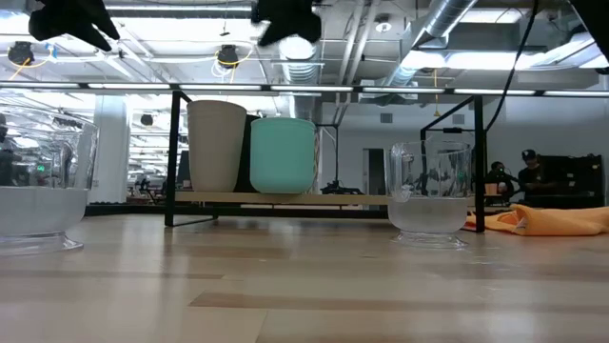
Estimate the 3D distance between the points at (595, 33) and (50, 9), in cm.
74.0
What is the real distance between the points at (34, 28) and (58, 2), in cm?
5.5
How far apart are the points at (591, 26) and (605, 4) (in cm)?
2.9
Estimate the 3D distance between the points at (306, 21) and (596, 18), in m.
0.36
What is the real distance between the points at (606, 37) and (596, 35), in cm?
1.2
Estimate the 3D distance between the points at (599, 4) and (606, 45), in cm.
5.1
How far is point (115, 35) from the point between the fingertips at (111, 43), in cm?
1.8
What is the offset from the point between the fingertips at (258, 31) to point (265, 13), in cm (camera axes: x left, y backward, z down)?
-1.3, 2.8, -0.7
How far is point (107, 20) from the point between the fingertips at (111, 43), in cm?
3.3
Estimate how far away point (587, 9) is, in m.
0.39
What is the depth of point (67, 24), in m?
0.46
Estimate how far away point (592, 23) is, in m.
0.39
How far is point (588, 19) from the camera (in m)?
0.39
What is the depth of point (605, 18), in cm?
37.4
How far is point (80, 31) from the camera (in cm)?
46.4
